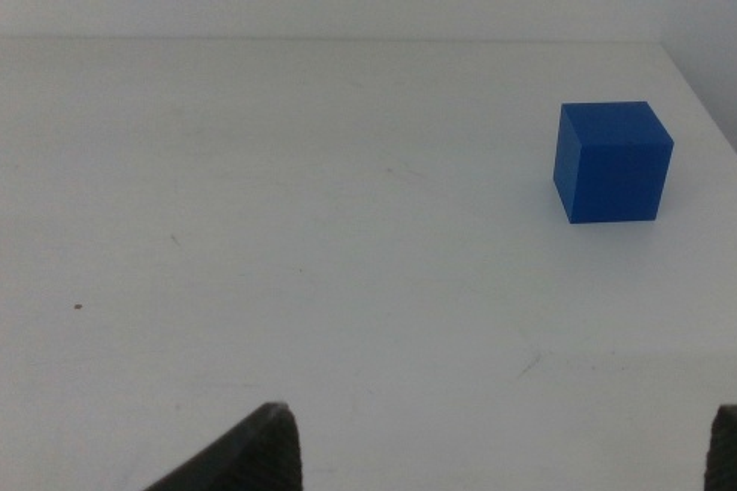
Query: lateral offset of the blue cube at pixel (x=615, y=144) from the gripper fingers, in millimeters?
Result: I'd say 69 millimeters to the right.
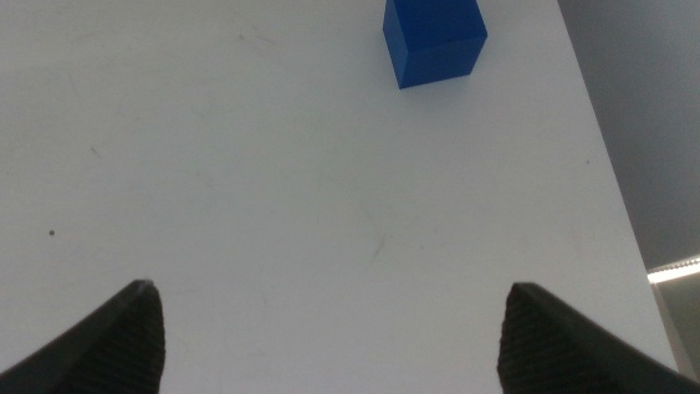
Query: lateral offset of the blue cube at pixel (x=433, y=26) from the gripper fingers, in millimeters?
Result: I'd say 74 millimeters to the right.
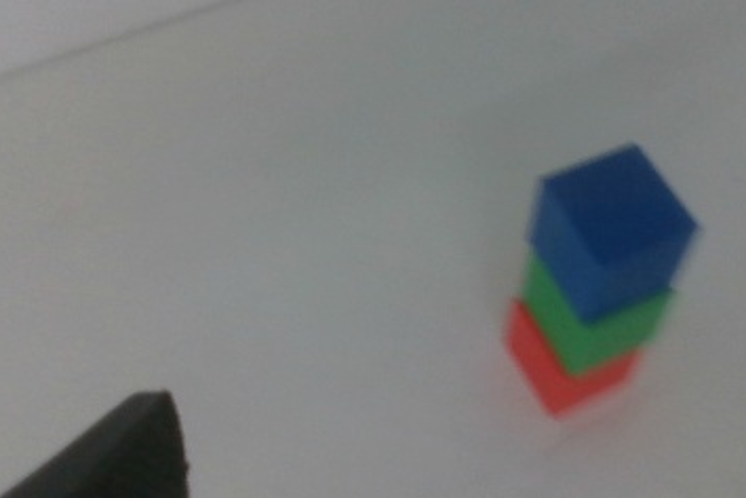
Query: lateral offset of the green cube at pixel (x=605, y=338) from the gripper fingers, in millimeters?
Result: I'd say 67 millimeters to the right.
